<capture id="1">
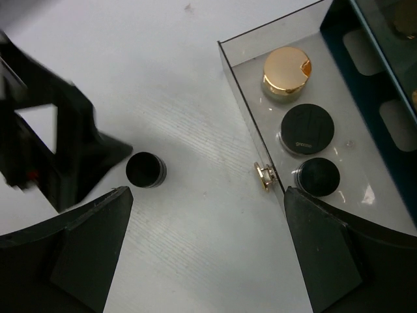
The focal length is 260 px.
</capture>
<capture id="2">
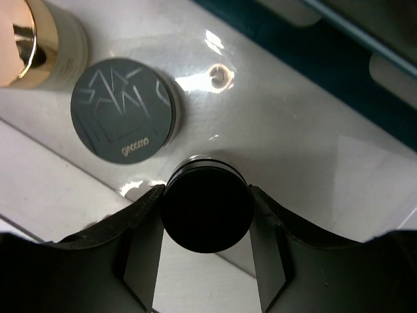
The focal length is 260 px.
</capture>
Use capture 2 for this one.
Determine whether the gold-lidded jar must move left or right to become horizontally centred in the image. Right
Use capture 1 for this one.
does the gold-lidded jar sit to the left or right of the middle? Right
